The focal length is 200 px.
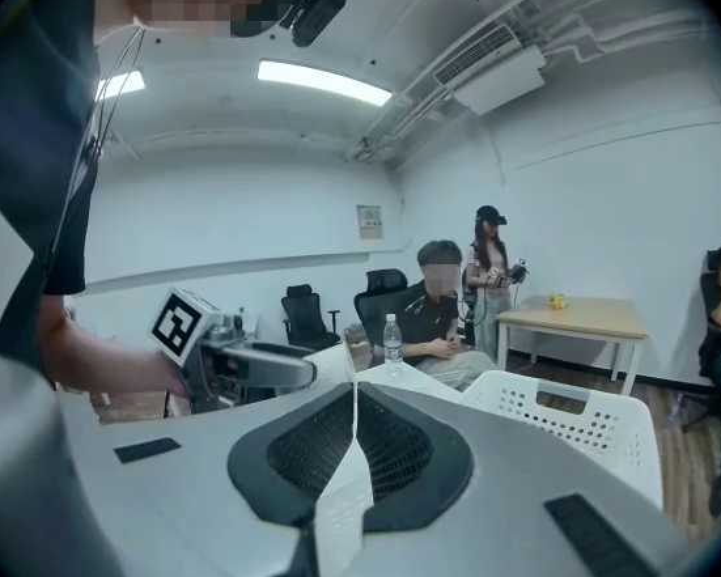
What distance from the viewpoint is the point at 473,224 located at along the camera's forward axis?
2.266m

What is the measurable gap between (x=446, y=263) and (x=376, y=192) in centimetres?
264.8

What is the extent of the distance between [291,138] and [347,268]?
2076 millimetres

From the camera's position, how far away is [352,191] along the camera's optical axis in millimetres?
2948

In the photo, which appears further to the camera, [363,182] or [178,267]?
[363,182]

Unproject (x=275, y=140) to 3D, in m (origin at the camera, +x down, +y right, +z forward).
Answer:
(-2.069, -1.174, 2.259)

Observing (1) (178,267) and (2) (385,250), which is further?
(2) (385,250)

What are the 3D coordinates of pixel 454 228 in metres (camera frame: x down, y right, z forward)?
(-0.816, 1.285, 2.512)

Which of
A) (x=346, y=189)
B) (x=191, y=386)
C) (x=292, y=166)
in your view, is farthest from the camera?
(x=346, y=189)

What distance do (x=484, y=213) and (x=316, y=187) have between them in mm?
2278

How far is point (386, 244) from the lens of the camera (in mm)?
3264

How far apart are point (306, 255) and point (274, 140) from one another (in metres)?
1.730

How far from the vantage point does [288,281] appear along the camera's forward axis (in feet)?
8.613

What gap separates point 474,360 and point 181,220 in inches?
127.99

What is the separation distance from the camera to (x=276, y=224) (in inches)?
97.77

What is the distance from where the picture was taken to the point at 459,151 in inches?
85.86

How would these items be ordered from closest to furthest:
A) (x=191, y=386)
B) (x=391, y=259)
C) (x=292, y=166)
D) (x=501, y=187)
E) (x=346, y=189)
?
(x=191, y=386), (x=501, y=187), (x=292, y=166), (x=346, y=189), (x=391, y=259)

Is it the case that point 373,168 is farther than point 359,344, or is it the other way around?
point 373,168

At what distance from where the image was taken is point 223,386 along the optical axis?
171mm

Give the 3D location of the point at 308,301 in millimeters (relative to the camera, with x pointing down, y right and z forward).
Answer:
(174, -689, 2561)

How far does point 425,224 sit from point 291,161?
2.236m

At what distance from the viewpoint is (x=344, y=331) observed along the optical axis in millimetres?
2960

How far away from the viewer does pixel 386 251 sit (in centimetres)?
327.5
